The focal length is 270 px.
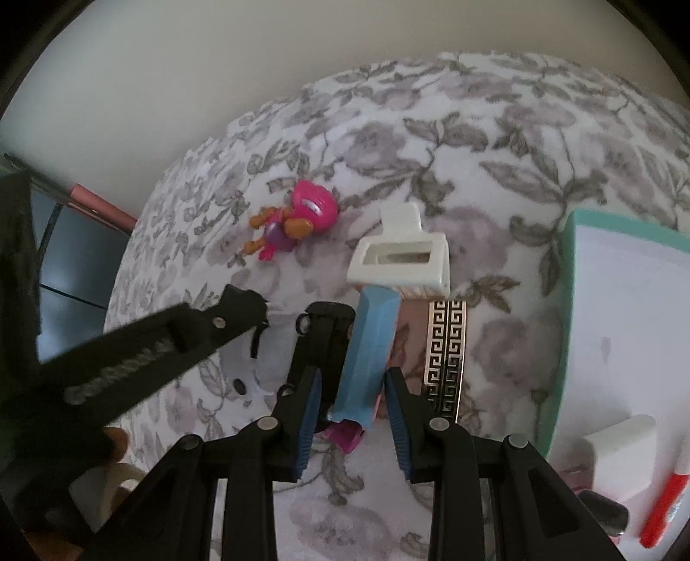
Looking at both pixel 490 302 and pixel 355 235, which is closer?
pixel 490 302

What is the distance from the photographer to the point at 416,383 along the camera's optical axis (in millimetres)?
138

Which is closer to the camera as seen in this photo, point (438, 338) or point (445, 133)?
point (438, 338)

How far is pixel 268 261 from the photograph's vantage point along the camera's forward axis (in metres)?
0.216

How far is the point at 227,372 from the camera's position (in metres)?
0.132

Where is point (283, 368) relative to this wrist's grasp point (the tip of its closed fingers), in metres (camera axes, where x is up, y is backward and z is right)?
(0.003, -0.003, -0.036)

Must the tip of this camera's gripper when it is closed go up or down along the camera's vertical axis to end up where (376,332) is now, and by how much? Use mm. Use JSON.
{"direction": "up", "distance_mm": 24}

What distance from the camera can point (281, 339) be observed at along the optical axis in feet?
0.439

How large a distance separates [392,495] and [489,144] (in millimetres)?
242

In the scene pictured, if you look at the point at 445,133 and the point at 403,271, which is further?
the point at 445,133

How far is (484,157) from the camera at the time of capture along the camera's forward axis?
5.92 inches

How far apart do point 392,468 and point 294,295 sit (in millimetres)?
135

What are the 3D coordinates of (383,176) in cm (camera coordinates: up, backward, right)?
(9.7, -18.5, 2.5)

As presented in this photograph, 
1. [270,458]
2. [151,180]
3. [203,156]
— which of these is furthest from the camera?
[151,180]

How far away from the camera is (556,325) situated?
0.110 m

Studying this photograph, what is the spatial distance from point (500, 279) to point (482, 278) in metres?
0.010

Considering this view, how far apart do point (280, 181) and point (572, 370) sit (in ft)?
0.927

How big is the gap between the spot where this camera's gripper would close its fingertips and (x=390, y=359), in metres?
0.030

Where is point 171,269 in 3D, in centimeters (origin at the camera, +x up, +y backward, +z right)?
(5.0, -31.5, -25.4)

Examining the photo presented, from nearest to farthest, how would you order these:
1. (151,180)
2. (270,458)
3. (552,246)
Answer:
(270,458)
(552,246)
(151,180)

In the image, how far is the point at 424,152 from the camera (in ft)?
0.567

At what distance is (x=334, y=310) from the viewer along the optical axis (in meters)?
0.142

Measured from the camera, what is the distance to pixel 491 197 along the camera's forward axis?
143 millimetres

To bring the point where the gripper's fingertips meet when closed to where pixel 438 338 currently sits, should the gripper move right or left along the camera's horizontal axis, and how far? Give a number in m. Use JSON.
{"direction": "right", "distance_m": 0.042}

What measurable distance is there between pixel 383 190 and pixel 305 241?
7.2 centimetres

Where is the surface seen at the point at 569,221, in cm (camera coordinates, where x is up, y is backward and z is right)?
(4.1, -9.3, 10.8)

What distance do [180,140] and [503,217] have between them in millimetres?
741
